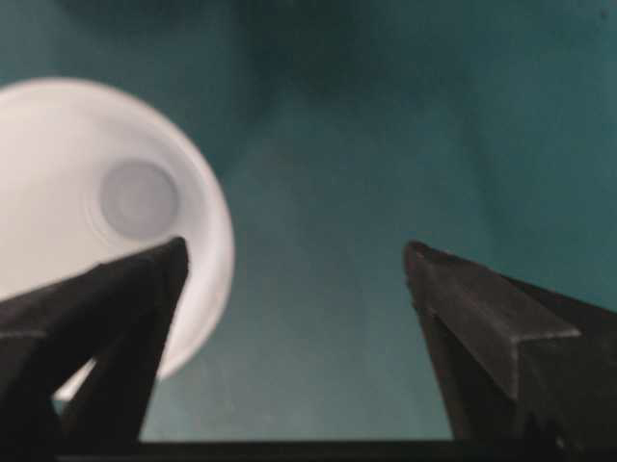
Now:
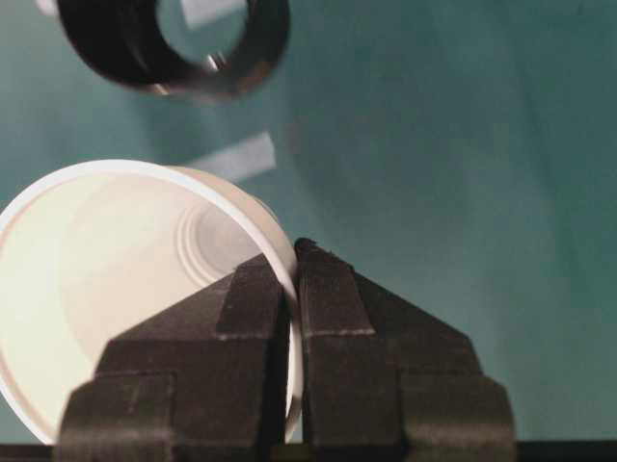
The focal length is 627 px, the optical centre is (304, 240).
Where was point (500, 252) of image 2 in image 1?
hidden
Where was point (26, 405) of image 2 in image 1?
out of view
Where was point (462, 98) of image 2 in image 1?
[428, 144]
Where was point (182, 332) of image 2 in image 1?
on the gripper
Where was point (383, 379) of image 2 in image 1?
on the gripper
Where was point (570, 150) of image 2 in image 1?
[575, 226]
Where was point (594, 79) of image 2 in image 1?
[615, 126]
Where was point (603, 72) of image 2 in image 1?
out of view
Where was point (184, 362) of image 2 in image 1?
on the gripper
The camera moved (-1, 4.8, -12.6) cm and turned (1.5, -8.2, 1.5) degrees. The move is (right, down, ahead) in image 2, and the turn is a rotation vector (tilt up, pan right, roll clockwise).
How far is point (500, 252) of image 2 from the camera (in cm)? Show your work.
Match in image 1: hidden, so can't triangulate
Depth ≈ 36.8 cm
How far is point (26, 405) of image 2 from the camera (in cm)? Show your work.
Match in image 1: out of view, so can't triangulate
Depth ≈ 14.7 cm
